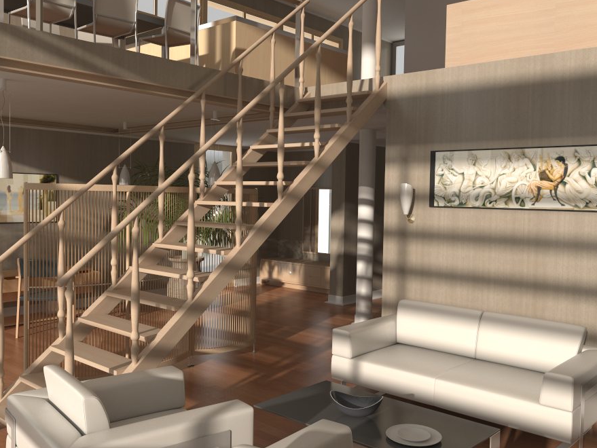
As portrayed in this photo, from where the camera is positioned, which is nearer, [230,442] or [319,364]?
[230,442]

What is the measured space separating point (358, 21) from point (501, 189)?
8.18m

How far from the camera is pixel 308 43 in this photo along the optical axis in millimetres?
7811

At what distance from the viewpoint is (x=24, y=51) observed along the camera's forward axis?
4132 mm

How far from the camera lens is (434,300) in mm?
5257

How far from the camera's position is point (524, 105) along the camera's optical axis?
4.69 m

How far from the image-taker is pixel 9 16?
5.32 m

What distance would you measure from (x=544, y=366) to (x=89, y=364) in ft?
9.95

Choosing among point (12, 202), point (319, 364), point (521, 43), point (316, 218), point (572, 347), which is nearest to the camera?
point (572, 347)

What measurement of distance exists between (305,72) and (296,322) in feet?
10.5

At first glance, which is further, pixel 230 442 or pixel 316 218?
pixel 316 218

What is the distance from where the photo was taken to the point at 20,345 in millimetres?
6196

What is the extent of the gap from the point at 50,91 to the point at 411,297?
3734 millimetres

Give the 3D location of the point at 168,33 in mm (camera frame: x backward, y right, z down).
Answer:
(-5916, -1281, -1872)

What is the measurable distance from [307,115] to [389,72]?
8.46 meters

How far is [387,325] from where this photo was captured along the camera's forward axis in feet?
16.0

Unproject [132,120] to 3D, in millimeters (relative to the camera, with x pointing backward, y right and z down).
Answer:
(-7484, -2056, -1286)

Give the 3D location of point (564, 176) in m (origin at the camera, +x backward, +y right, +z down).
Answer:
(-4.49, 1.99, -0.36)

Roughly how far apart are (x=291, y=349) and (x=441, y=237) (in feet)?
6.62

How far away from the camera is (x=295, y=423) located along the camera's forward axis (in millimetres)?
4190

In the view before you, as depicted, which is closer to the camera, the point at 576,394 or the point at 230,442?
the point at 230,442

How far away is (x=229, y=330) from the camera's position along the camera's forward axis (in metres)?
7.03

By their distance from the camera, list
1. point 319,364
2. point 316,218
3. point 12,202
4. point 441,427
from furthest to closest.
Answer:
point 316,218 → point 12,202 → point 319,364 → point 441,427
